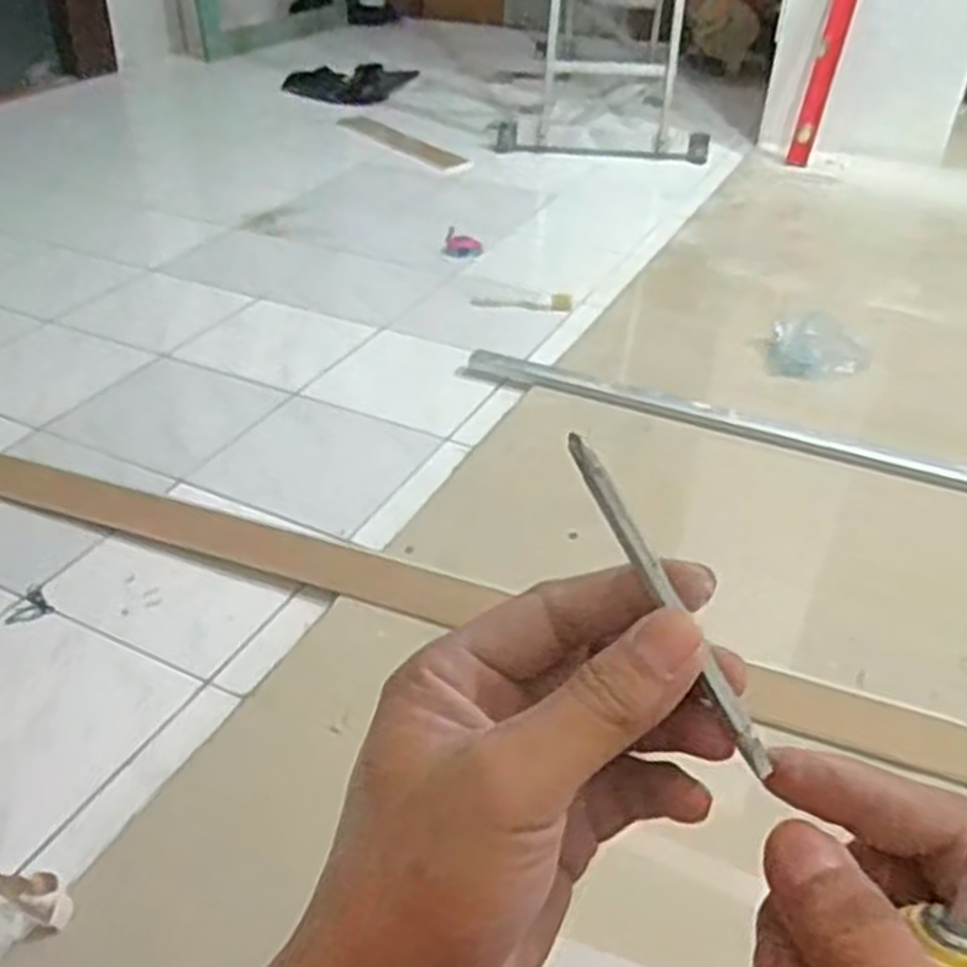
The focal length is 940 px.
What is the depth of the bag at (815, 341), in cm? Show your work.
Opposite edges: (764, 355), (867, 355)
True size: about 18.9 cm
Size in pixels = 867 - 764 = 103 px
Distance = focal length * true size / size in pixels = 940 * 18.9 / 103 = 172.5 cm
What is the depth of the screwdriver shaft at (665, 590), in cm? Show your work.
Opposite edges: (570, 433), (768, 777)
True size: about 10.7 cm
Size in pixels = sqrt((768 - 570)^2 + (777 - 433)^2) = 397 px
Distance = focal length * true size / size in pixels = 940 * 10.7 / 397 = 25.3 cm
